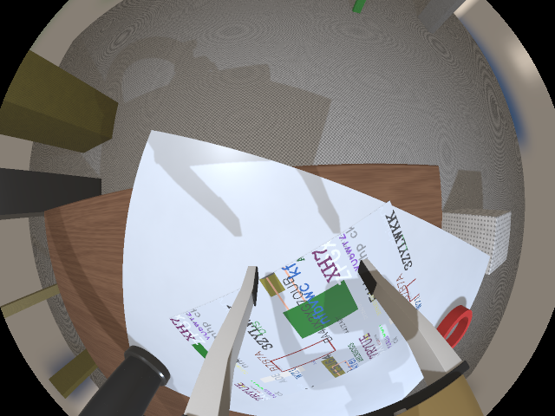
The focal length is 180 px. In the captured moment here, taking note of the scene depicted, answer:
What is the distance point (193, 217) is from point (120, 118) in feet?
5.222

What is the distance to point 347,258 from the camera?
173mm

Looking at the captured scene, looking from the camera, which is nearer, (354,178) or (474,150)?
(354,178)

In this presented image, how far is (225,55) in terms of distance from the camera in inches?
37.41

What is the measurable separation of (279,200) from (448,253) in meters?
0.253

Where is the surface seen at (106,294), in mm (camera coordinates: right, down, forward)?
(-268, 135, 174)

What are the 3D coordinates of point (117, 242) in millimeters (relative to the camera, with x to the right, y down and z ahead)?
(-208, 44, 171)

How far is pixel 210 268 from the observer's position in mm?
172

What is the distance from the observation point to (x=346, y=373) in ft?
0.591

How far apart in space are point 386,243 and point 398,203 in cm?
4.6

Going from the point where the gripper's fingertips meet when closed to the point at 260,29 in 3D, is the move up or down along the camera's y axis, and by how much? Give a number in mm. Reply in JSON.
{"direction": "up", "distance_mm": 1436}

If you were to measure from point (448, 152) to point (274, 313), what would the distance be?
5.647 feet

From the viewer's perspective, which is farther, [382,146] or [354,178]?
[382,146]

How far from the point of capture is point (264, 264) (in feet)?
0.566

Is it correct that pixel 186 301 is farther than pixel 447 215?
No

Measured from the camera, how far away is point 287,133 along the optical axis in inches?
38.45

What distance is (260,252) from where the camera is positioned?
0.565ft

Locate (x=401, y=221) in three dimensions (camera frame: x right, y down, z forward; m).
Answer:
(0.138, 0.015, 0.172)

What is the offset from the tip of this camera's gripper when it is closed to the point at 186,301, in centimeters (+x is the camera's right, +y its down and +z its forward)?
(-13.2, 5.6, 3.3)

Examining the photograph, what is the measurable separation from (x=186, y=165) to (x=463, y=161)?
1.965 m

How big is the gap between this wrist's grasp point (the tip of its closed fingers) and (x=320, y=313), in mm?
76

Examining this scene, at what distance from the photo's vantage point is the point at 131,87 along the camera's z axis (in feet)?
3.107

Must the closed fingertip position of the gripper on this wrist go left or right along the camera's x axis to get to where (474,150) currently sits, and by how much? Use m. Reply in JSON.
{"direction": "right", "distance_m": 1.930}

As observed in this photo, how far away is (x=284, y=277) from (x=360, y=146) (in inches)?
41.10

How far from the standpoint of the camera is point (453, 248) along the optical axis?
17.5 cm
